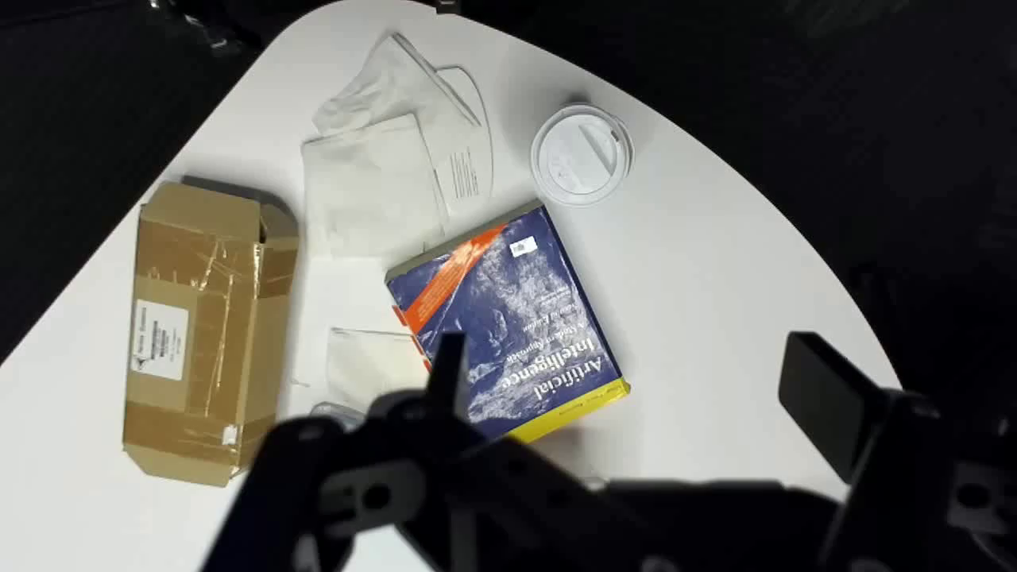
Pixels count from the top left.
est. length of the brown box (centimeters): 30.7
